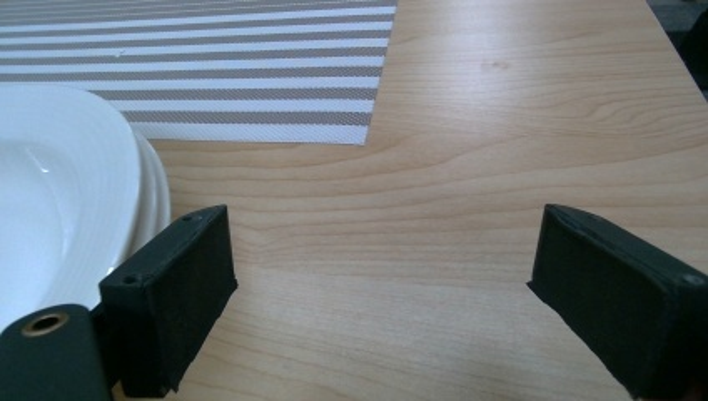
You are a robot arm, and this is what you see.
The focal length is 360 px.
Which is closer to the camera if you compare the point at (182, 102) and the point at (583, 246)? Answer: the point at (583, 246)
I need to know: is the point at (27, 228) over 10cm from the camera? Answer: yes
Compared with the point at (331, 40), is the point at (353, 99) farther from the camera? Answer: no
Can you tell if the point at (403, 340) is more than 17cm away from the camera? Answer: no
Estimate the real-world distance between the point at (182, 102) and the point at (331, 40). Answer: 11.2cm
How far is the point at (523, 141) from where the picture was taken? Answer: 18.3cm
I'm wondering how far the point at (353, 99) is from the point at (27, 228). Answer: 17.8cm
